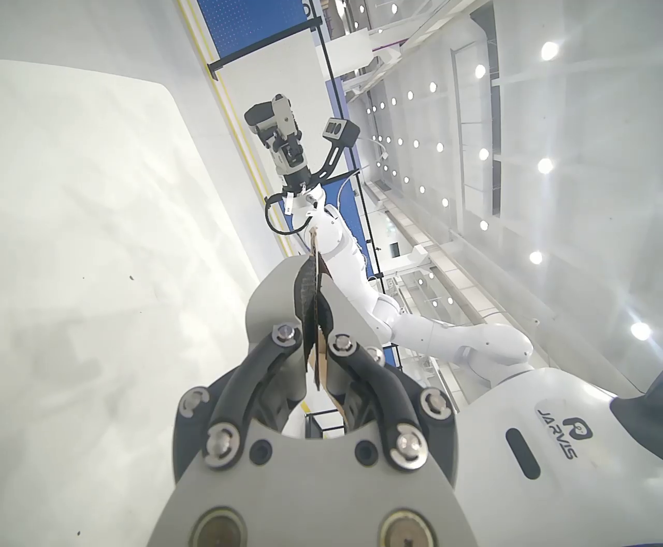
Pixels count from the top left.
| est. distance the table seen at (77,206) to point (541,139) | 15.5 ft |
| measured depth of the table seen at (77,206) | 0.8 ft |
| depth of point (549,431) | 1.0 ft |
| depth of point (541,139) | 10.2 ft |
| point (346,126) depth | 1.3 ft |
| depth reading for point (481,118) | 12.9 ft |
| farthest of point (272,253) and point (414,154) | point (414,154) |
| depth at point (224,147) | 7.5 ft |
